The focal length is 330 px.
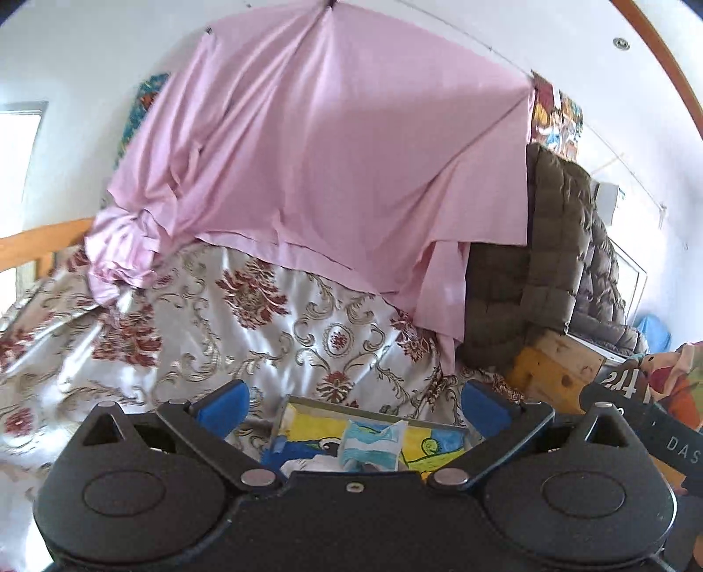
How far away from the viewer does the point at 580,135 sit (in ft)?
3.872

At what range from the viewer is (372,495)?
0.183ft

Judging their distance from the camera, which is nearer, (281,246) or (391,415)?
(391,415)

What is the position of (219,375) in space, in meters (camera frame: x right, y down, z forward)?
(-0.219, 0.117, 0.492)

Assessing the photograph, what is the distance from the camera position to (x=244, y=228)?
81.5cm

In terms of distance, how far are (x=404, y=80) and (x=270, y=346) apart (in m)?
0.992

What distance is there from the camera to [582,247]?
651mm

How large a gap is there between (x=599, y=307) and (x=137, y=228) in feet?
4.046

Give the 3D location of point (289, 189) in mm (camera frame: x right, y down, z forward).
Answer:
(-192, -329, 902)

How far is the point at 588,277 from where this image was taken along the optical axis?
0.753 meters

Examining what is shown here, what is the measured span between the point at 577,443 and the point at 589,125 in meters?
1.871

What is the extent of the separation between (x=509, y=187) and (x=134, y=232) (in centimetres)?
95.5

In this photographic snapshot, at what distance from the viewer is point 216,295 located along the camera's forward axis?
603 millimetres

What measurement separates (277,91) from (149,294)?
2.383 feet

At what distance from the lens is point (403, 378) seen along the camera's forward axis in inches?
25.68

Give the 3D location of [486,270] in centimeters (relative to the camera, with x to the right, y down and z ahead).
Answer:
(34.3, -8.4, 81.2)

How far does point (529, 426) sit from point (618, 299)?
101.6cm

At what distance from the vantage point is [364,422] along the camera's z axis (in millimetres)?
548

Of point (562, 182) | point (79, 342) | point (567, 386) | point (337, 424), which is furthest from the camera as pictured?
point (562, 182)

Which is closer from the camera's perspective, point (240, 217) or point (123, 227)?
point (123, 227)

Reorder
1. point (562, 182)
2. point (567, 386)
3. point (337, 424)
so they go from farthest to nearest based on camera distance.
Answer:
point (562, 182)
point (567, 386)
point (337, 424)

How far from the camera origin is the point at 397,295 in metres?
0.964
